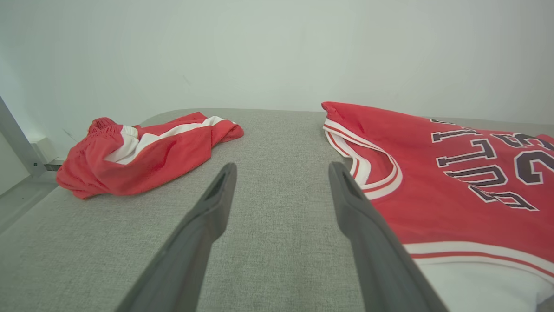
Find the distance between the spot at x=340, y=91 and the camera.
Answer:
63.0 cm
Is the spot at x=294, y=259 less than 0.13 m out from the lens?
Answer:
no
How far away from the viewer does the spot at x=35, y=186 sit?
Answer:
73.7 cm
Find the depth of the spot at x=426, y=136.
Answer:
29.5 cm
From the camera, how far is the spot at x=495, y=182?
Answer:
25.5 cm
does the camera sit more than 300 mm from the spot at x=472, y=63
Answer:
yes
